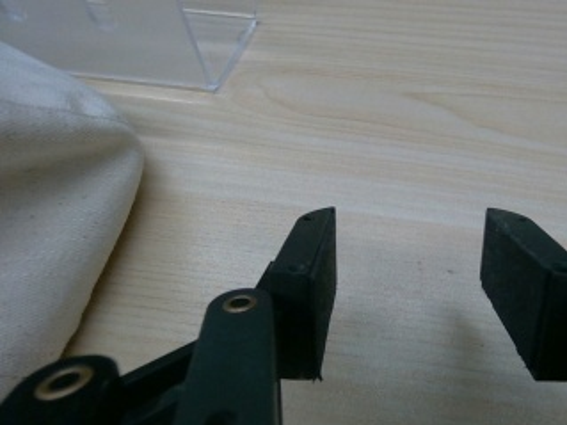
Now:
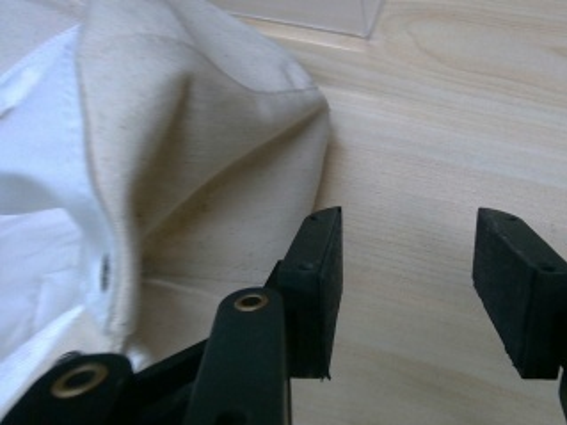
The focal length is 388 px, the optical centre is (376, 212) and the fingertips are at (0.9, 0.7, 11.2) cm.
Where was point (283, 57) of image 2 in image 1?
[81, 89]
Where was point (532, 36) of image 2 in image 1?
[386, 85]
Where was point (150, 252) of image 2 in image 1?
out of view
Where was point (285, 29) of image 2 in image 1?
[123, 87]
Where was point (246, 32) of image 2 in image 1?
[41, 68]
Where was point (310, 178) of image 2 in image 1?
[100, 225]
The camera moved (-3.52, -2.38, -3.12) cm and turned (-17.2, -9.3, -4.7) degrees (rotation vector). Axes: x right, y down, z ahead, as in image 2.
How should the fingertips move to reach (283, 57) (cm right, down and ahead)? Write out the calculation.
Same point in image 1: (81, 89)
Lens distortion: small
Corrected for the turn = (81, 89) rotated by (17.2, 9.3, 4.7) degrees = (150, -59)
Shift in x = 150 − 283 = -133 px
Pixels from centre = 150 − 376 = -226 px
Depth = (focal length × move right − pixels from centre × move ahead) / shift = (388 × (-3.52) − (-226) × (-3.12)) / (-133) = (-1365.76 − 705.12) / (-133) = -2070.88 / (-133) = 15.6 cm
Right of the camera = (x − centre x) × depth / focal length = (283 − 376) × 15.6 / 388 = -3.7 cm
Down from the camera = (y − centre y) × depth / focal length = (57 − 212) × 15.6 / 388 = -6.2 cm
From the fingertips = (right, down, depth) − fingertips = (-3.7, -6.2, 15.6) − (0.9, 0.7, 11.2) = (-4.6, -6.9, 4.4) cm
Would closing now pinch that exact spot? no
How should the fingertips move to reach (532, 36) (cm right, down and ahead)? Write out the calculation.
Same point in image 1: (386, 85)
Lens distortion: small
Corrected for the turn = (386, 85) rotated by (17.2, 9.3, 4.7) degrees = (475, -63)
Shift in y = -63 − 36 = -99 px
Pixels from centre = -63 − 212 = -275 px
Depth = (focal length × move down − pixels from centre × move ahead) / shift = (388 × (-2.38) − (-275) × (-3.12)) / (-99) = (-923.44 − 858) / (-99) = -1781.44 / (-99) = 18.0 cm
Right of the camera = (x − centre x) × depth / focal length = (532 − 376) × 18.0 / 388 = 7.2 cm
Down from the camera = (y − centre y) × depth / focal length = (36 − 212) × 18.0 / 388 = -8.2 cm
From the fingertips = (right, down, depth) − fingertips = (7.2, -8.2, 18.0) − (0.9, 0.7, 11.2) = (6.3, -8.9, 6.8) cm
Would closing now pinch that exact spot? no
